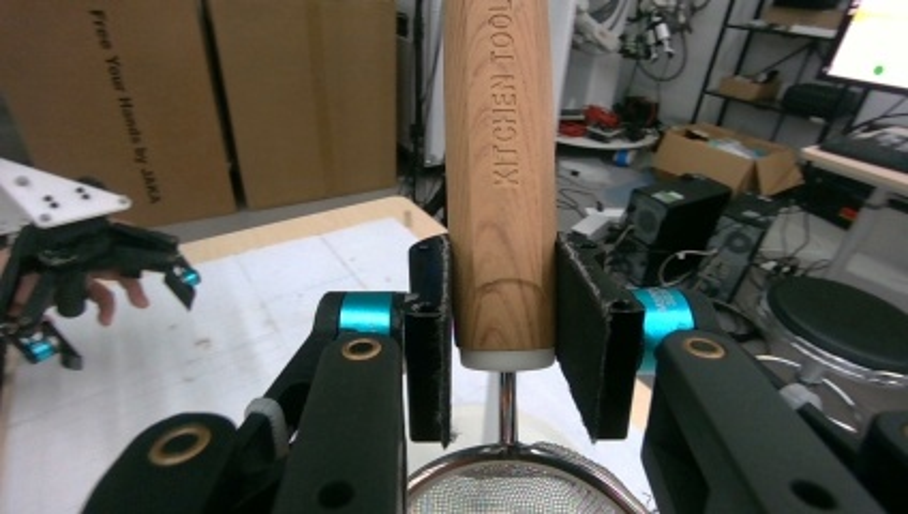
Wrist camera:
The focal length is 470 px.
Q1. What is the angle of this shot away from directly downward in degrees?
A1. 59

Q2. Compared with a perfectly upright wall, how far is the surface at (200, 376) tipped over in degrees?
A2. 90

